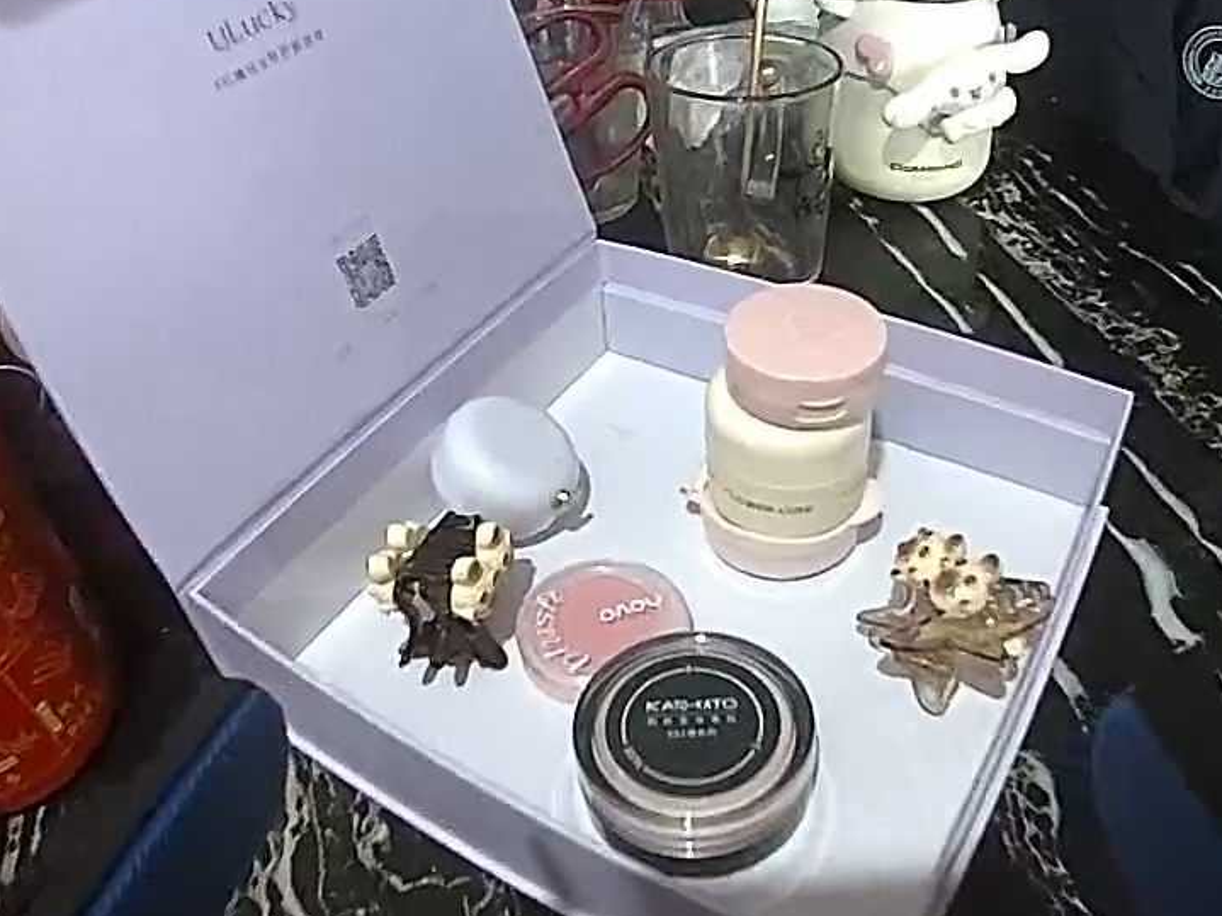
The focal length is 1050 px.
If the image were spun half a turn in its own plane, would the pink-capped cream jar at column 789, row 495 lie to the left or right of the pink compact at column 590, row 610? -> left
To move the view from the pink-capped cream jar over to the pink compact, should the frame pan left or right? -> left
